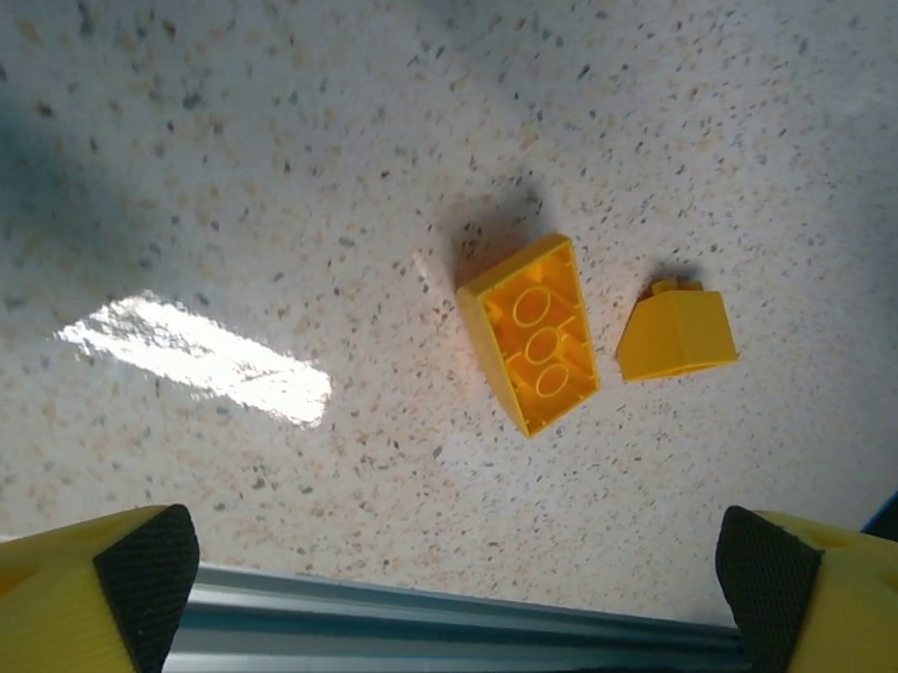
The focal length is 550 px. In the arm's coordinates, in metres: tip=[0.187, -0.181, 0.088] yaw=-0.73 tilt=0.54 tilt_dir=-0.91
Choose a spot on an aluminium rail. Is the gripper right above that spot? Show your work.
Aluminium rail: pixel (423, 617)
Where the gripper would land: (314, 330)
Gap right in the image: about 0.032 m
Gap up in the image: about -0.181 m
Image right, in the arm's axes = (cos(yaw), sin(yaw)) = (cos(-0.73), sin(-0.73)) = (0.745, -0.667)
Image up, in the arm's axes = (-sin(yaw), cos(yaw)) = (0.667, 0.745)
Move = gap right * image right + gap up * image up = 0.032 * (0.745, -0.667) + (-0.181) * (0.667, 0.745) = (-0.097, -0.156) m
New position = tip + move = (0.187, -0.181) + (-0.097, -0.156) = (0.090, -0.337) m
Length of the move = sqrt((-0.097)^2 + (-0.156)^2) = 0.184 m
Lined up (within 0.02 m)? 0.184 >= 0.02, so no
